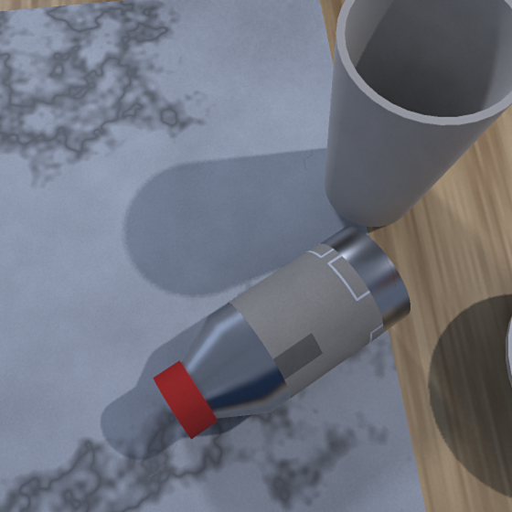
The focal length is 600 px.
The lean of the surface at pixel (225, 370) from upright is 61°.
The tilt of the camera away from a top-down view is 20°.
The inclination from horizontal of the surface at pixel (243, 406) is 64°.
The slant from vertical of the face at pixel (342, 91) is 5°.
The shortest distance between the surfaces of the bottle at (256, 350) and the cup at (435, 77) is 1.5 centimeters.
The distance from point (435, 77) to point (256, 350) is 14.2 centimeters.
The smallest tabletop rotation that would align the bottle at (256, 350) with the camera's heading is 52°.
